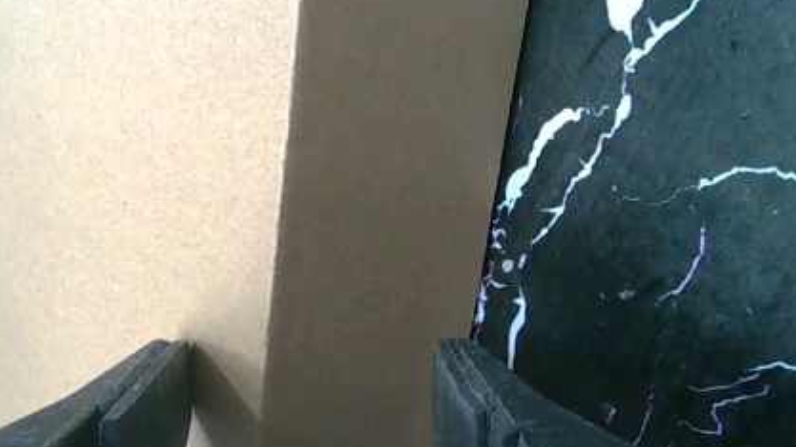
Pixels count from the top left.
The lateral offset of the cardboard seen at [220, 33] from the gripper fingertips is 1.4 centimetres left.
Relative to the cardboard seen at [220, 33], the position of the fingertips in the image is lower.
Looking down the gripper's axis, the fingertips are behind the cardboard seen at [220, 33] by 3.0 centimetres.
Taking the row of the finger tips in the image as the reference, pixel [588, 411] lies below it.
